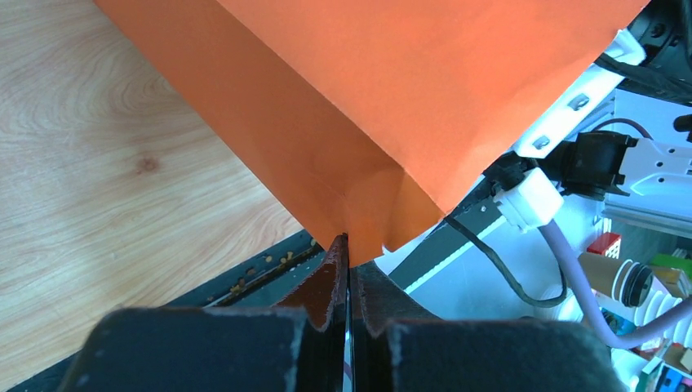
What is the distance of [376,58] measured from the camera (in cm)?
9.4

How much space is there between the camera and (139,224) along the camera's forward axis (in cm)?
27.9

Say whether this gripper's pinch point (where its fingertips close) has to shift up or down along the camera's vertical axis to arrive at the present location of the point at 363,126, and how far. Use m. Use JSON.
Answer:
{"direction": "up", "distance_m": 0.036}

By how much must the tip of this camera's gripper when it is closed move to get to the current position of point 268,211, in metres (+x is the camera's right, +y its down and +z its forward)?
(-0.079, -0.006, 0.190)

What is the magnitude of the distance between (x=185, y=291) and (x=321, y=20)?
288 millimetres

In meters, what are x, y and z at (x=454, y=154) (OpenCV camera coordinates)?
(0.025, -0.011, 0.085)

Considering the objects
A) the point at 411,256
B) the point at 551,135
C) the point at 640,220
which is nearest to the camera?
the point at 551,135

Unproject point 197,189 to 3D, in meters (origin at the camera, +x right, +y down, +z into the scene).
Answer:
(-0.132, -0.008, 0.298)

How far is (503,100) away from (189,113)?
0.26m

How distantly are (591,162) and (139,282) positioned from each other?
21.12 inches

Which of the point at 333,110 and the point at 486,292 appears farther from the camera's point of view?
the point at 486,292

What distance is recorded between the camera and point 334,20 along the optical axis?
0.10m

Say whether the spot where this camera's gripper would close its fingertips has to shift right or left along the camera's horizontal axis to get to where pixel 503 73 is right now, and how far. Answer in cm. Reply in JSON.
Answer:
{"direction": "right", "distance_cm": 4.2}

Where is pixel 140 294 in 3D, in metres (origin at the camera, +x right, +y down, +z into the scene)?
(-0.177, 0.079, 0.291)

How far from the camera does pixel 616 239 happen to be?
2.641 ft

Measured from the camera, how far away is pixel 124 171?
265mm

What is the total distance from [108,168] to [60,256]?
73 mm

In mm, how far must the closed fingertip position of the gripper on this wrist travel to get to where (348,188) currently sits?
46

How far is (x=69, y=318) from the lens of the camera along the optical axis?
0.875 ft

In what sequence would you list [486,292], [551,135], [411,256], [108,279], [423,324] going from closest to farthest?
[423,324], [551,135], [108,279], [411,256], [486,292]

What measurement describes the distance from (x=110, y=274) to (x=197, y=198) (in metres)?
0.09

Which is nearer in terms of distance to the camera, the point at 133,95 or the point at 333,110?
the point at 333,110

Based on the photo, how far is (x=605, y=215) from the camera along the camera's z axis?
804 mm

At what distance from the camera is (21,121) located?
0.23m

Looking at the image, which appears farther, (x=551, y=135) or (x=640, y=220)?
(x=640, y=220)

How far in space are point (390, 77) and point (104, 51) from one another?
0.807 ft

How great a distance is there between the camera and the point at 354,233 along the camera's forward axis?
0.12 m
